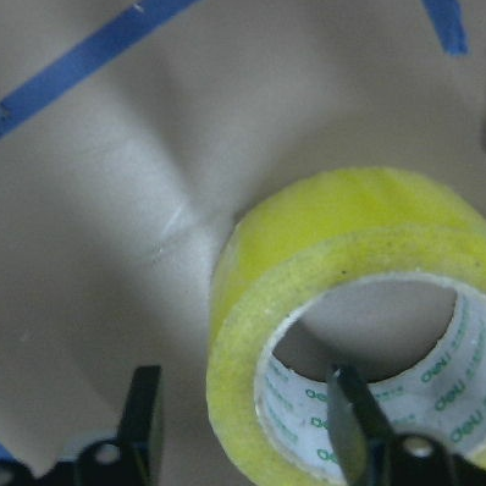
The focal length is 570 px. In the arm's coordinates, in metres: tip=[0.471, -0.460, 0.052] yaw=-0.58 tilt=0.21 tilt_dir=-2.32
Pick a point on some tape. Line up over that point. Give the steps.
Tape: pixel (351, 232)
Spot straight below the gripper: (244, 380)
Offset right in the image ~ 0.029 m
Offset up in the image ~ 0.047 m
Image right, in the arm's axes = (cos(yaw), sin(yaw)) = (cos(-0.58), sin(-0.58)) = (0.836, -0.548)
Image up, in the arm's axes = (-sin(yaw), cos(yaw)) = (0.548, 0.836)
Move = offset right * image right + offset up * image up = 0.029 * (0.836, -0.548) + 0.047 * (0.548, 0.836) = (0.050, 0.023) m
Goal = tip + move = (0.471, -0.460) + (0.050, 0.023) = (0.521, -0.437) m
Distance to move = sqrt(0.050**2 + 0.023**2) = 0.055 m
Lined up before moving (within 0.02 m)? 0.055 >= 0.02, so no
